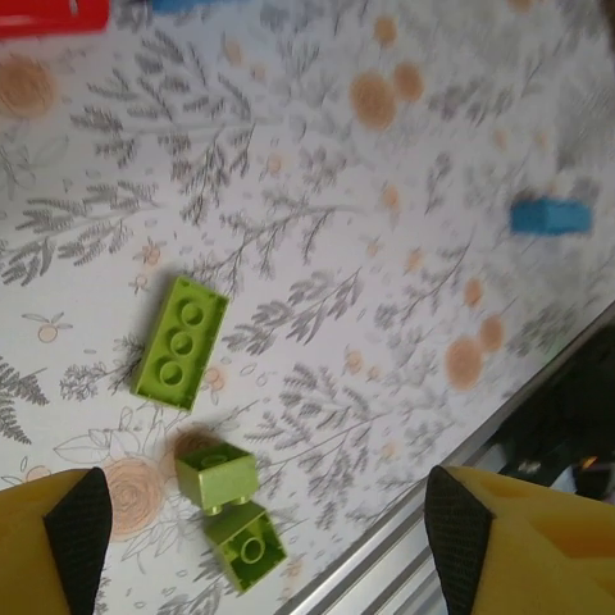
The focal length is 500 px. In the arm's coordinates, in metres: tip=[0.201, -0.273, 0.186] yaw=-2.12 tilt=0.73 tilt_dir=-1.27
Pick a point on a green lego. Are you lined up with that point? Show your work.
Green lego: at (176, 355)
Spot straight below the gripper: (87, 403)
Gap right in the image: about 0.041 m
Gap up in the image: about 0.024 m
Image right, in the arm's axes = (cos(yaw), sin(yaw)) = (cos(-2.12), sin(-2.12)) = (-0.522, -0.853)
Image up, in the arm's axes = (-sin(yaw), cos(yaw)) = (0.853, -0.522)
Move = gap right * image right + gap up * image up = 0.041 * (-0.522, -0.853) + 0.024 * (0.853, -0.522) = (-0.001, -0.048) m
New position = tip + move = (0.201, -0.273) + (-0.001, -0.048) = (0.200, -0.321) m
Distance to move = sqrt((-0.001)^2 + (-0.048)^2) = 0.048 m
Lined up (within 0.02 m)? 0.048 >= 0.02, so no
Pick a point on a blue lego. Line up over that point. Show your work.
Blue lego: at (546, 217)
Spot straight below the gripper: (87, 403)
Gap right in the image: about 0.337 m
Gap up in the image: about 0.124 m
Image right, in the arm's axes = (cos(yaw), sin(yaw)) = (cos(-2.12), sin(-2.12)) = (-0.522, -0.853)
Image up, in the arm's axes = (-sin(yaw), cos(yaw)) = (0.853, -0.522)
Move = gap right * image right + gap up * image up = 0.337 * (-0.522, -0.853) + 0.124 * (0.853, -0.522) = (-0.070, -0.352) m
New position = tip + move = (0.201, -0.273) + (-0.070, -0.352) = (0.131, -0.625) m
Distance to move = sqrt((-0.070)^2 + (-0.352)^2) = 0.359 m
Lined up already (within 0.02 m)? 0.359 >= 0.02, so no
